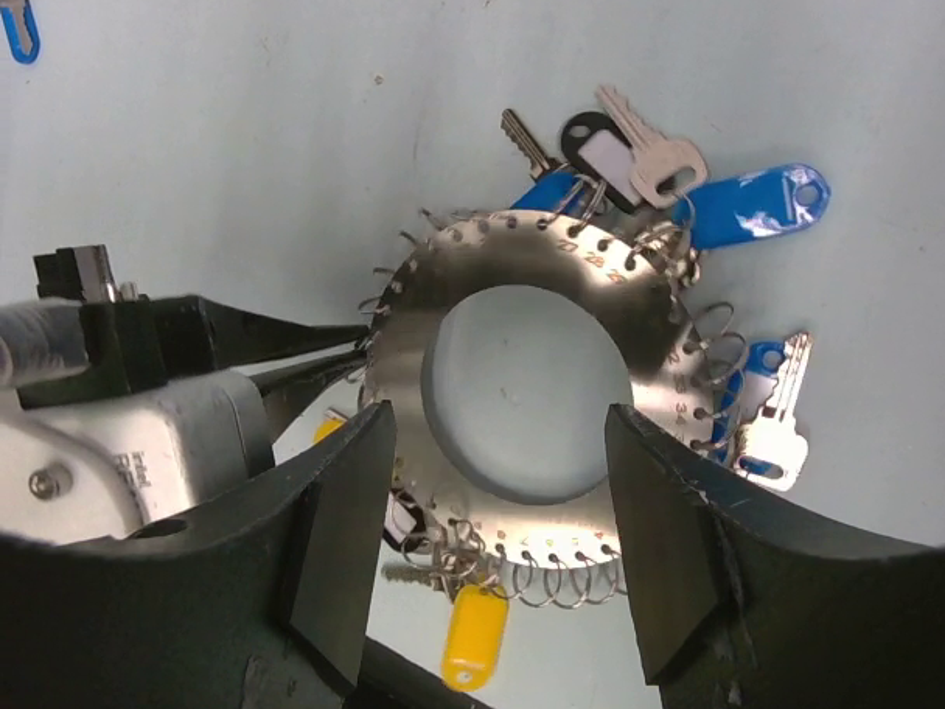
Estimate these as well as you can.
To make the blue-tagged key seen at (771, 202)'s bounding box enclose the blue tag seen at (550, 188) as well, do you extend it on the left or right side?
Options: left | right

left

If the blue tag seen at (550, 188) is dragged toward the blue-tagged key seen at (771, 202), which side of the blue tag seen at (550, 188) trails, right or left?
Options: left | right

left

